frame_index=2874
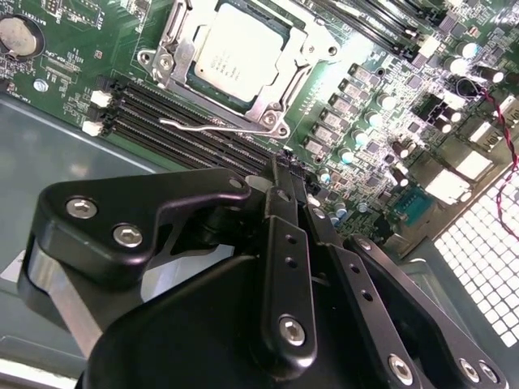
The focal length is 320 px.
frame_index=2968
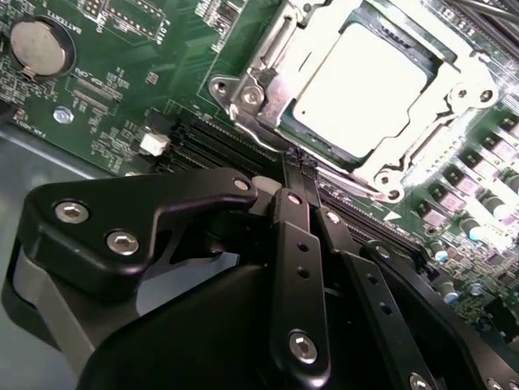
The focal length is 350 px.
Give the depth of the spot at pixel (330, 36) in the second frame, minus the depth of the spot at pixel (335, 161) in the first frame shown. -3.6 in.
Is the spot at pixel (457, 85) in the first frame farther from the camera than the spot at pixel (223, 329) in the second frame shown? Yes.
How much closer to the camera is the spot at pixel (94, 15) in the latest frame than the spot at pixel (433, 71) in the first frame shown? 2.2 in.
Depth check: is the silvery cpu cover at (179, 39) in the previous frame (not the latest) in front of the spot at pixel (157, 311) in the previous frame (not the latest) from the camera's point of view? No.
